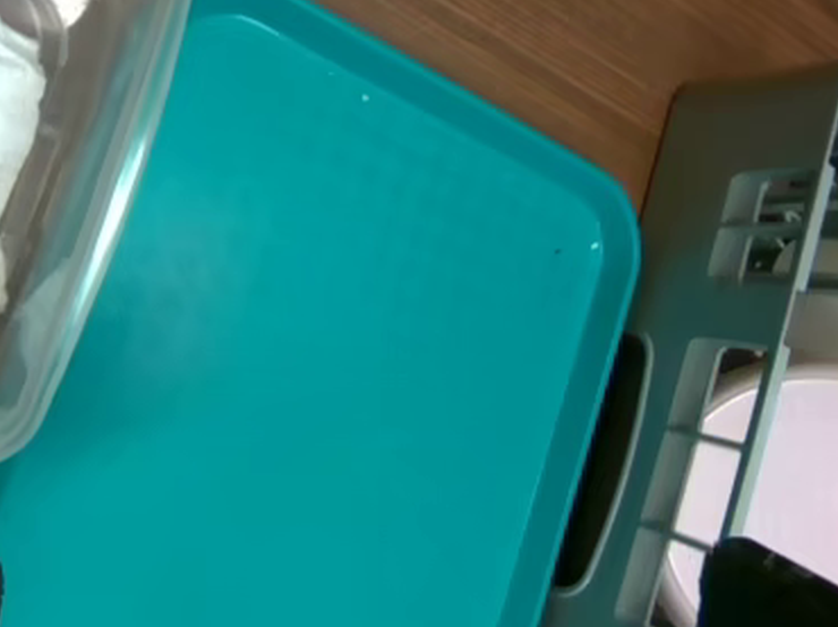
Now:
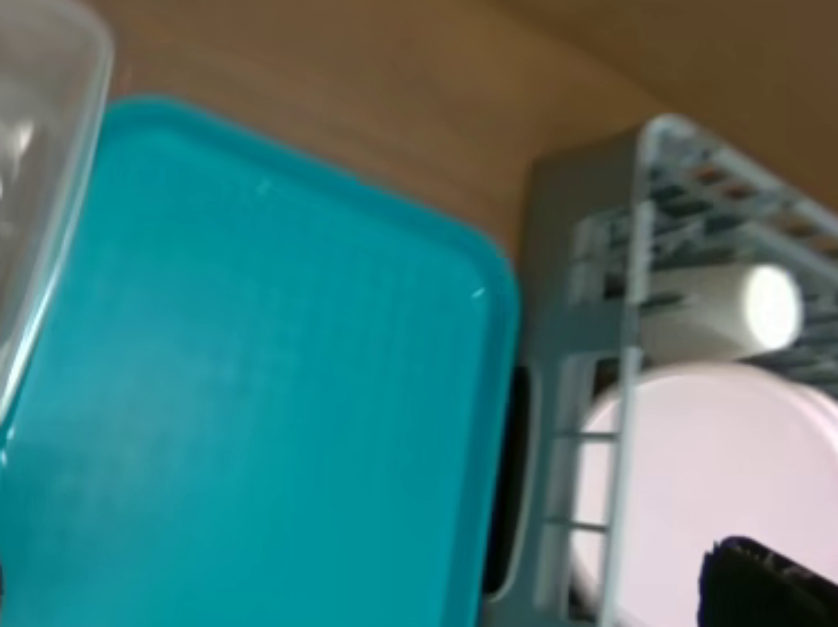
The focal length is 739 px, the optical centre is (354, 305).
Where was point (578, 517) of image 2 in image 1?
[680, 527]
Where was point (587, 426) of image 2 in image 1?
[706, 425]
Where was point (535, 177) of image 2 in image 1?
[678, 108]
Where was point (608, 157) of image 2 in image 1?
[790, 99]
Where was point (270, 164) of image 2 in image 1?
[375, 69]
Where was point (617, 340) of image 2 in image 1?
[774, 338]
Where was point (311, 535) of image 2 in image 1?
[376, 513]
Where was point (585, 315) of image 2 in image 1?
[725, 293]
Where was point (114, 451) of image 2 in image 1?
[163, 411]
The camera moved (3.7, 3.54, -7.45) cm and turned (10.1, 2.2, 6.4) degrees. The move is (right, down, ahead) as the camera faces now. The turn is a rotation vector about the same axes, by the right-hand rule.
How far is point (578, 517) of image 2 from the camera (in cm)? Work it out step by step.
In image 1: (680, 527)
Lens distortion: small
Without the rotation = (680, 527) rotated by (-10.1, -2.2, -6.4) degrees = (698, 633)
Shift in x = 698 - 578 = 120 px
Pixels from centre = 698 - 354 = 344 px
Depth = (focal length * move right - pixels from centre * move ahead) / shift = (739 * 3.7 - 344 * (-7.45)) / 120 = (2734.3 - (-2562.8)) / 120 = 5297.1 / 120 = 44.1 cm
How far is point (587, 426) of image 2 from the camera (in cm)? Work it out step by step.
In image 1: (706, 425)
Lens distortion: small
Without the rotation = (706, 425) rotated by (-10.1, -2.2, -6.4) degrees = (704, 520)
Shift in x = 704 - 587 = 117 px
Pixels from centre = 704 - 354 = 350 px
Depth = (focal length * move right - pixels from centre * move ahead) / shift = (739 * 3.7 - 350 * (-7.45)) / 117 = (2734.3 - (-2607.5)) / 117 = 5341.8 / 117 = 45.7 cm
